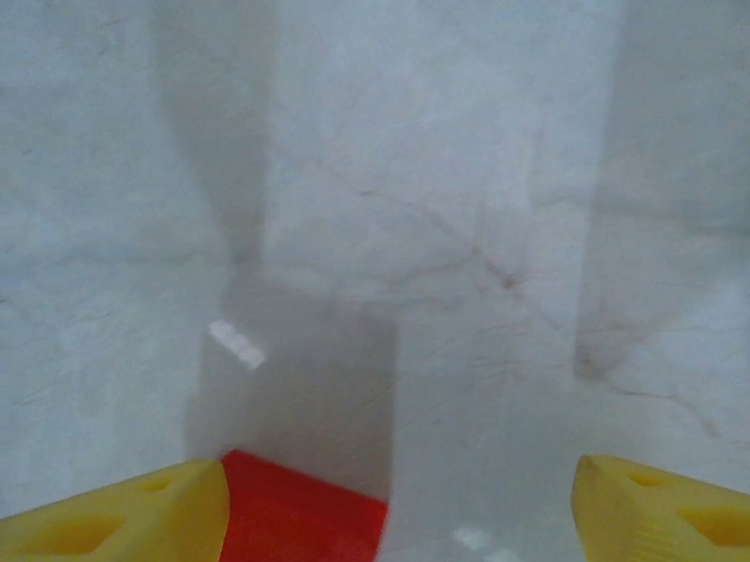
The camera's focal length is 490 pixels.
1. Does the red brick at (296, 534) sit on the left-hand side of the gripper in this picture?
Yes.
